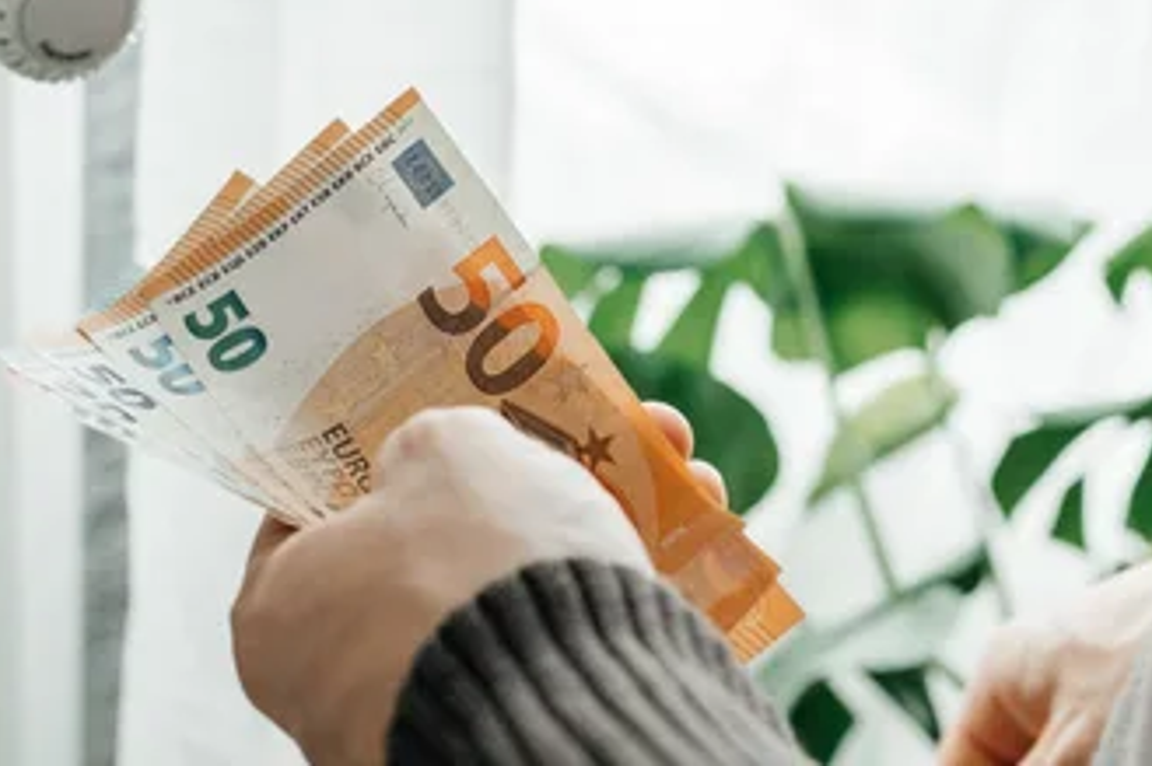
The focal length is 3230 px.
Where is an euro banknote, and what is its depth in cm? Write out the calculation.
Position in the image: (390, 344)
Edge pixels: (166, 260), (796, 610)
Size in the image = √((796 - 166)² + (610 - 260)²) = 721 px
True size ≈ 13.5 cm
Distance from the camera = focal length × true size / size in the image = 3230 × 13.5 / 721 = 60.5 cm
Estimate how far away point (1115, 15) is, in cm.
75.2
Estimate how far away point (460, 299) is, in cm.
60.8
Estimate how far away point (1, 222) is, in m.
0.758
